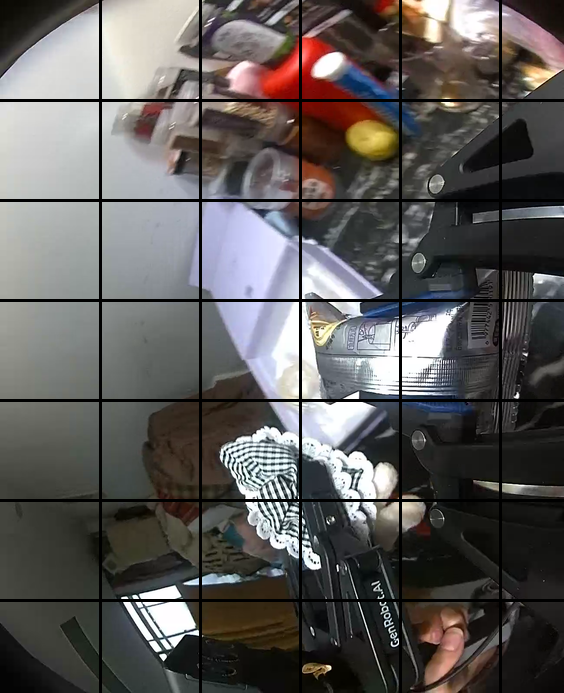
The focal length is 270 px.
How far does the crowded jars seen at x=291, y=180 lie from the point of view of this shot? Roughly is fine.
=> 11 inches
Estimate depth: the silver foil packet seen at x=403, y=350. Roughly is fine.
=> 4 inches
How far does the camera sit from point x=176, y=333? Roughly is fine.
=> 28 inches
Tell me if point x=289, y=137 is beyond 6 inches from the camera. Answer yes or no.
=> yes
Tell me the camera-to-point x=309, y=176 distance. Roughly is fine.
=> 11 inches
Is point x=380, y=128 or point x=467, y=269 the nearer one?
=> point x=467, y=269
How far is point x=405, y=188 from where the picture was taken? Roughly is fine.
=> 10 inches
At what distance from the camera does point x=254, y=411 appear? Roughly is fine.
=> 36 inches
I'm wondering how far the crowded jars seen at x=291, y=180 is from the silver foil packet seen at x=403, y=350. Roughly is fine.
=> 11 inches
